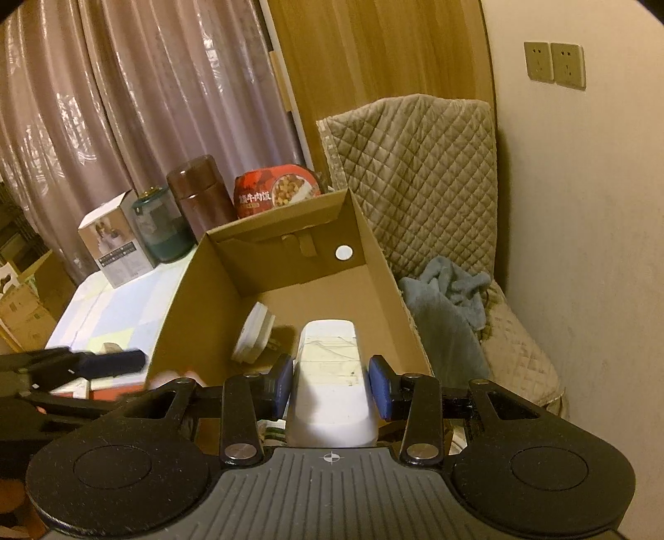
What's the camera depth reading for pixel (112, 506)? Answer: Approx. 3.4 cm.
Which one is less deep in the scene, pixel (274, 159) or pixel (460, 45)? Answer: Pixel (460, 45).
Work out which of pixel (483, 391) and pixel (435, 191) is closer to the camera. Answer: Pixel (483, 391).
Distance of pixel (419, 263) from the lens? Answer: Approx. 75.8 cm.
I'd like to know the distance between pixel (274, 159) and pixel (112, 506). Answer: Approx. 159.6 cm.
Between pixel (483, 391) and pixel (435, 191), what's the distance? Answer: Approx. 67.7 cm.
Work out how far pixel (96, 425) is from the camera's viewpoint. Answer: Approx. 5.4 cm.
